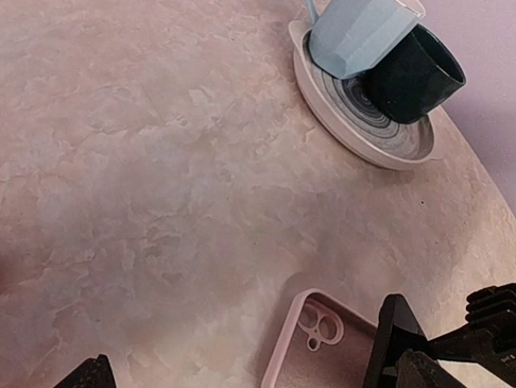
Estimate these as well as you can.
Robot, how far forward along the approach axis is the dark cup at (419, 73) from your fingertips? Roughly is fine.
28 centimeters forward.
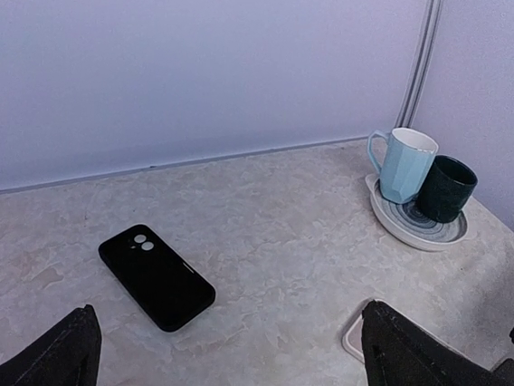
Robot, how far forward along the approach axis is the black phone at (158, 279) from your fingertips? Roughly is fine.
19 centimeters forward.
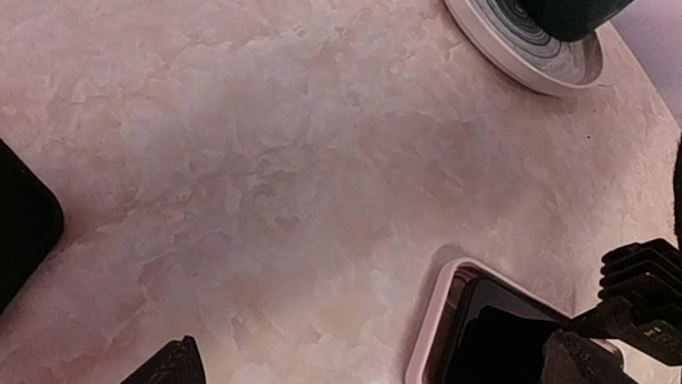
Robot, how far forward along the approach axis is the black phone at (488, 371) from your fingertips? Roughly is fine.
7 centimeters forward.
